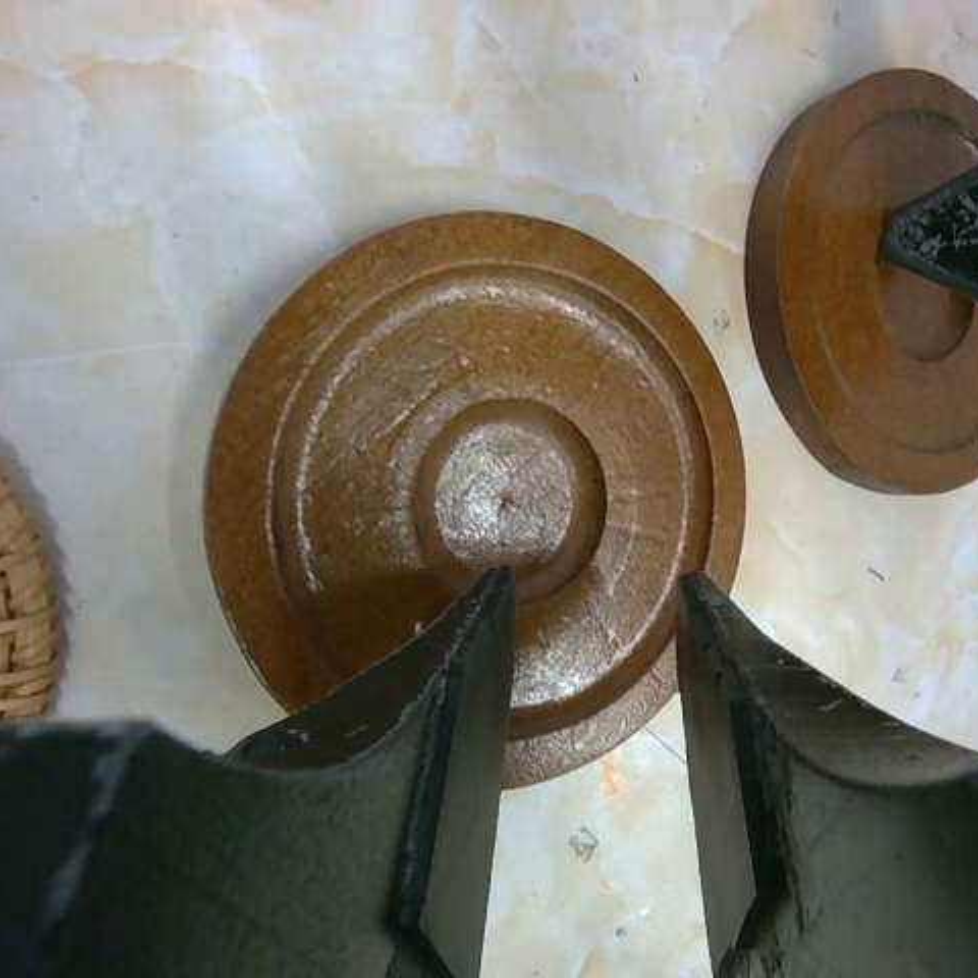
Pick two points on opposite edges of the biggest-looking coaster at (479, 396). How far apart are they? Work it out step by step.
Physical span ~ 10.8 cm
Opposite edges: (226, 397), (732, 574)
Span in pixels = sqrt((732 - 226)**2 + (574 - 397)**2) = 536 px
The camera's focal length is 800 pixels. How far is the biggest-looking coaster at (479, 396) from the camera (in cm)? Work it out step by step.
Distance = focal length * physical span / span in pixels = 800 * 10.8 / 536 = 16.1 cm
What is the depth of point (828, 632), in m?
0.207
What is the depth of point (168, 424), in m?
0.131
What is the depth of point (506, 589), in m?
0.137
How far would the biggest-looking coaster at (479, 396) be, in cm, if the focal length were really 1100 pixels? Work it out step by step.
Distance = focal length * physical span / span in pixels = 1100 * 10.8 / 536 = 22.2 cm
